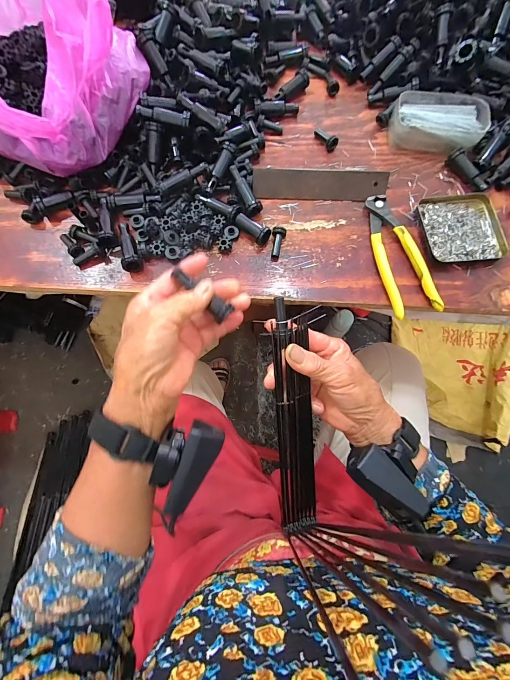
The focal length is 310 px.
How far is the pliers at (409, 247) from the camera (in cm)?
37.8
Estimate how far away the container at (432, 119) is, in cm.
42.9
